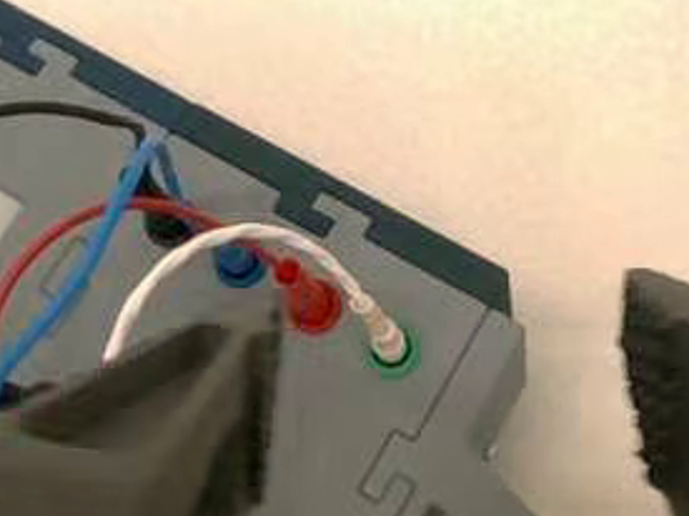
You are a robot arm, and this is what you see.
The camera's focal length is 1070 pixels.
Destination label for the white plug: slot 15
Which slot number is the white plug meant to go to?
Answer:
The white plug is meant to go to slot 15.
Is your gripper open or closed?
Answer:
It is open.
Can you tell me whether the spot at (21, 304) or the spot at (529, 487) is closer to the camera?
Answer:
The spot at (21, 304)
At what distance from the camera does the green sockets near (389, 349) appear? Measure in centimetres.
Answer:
26.6 cm
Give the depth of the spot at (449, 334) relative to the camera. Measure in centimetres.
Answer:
27.3 cm
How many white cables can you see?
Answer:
There is one white cable.
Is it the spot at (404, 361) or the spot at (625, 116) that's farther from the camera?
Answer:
The spot at (625, 116)
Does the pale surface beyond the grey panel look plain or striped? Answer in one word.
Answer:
Plain
